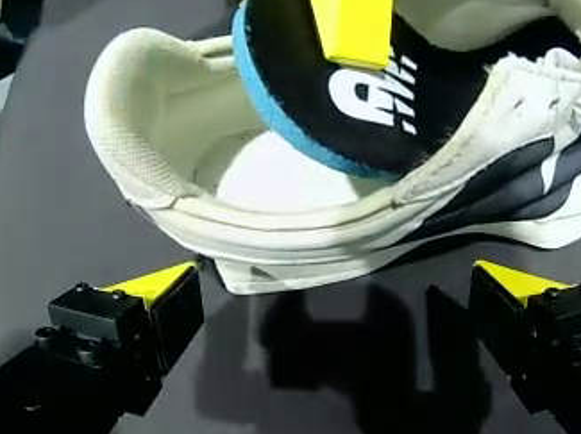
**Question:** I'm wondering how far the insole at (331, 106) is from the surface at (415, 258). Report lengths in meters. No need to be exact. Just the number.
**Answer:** 0.11

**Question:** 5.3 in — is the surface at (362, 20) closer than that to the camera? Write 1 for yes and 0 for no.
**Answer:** 1

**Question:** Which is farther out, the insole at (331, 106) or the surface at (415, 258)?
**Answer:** surface at (415, 258)

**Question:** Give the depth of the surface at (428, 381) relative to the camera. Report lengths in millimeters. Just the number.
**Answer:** 157

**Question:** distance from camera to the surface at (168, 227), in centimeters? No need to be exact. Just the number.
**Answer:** 11

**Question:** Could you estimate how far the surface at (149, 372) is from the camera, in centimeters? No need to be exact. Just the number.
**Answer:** 8

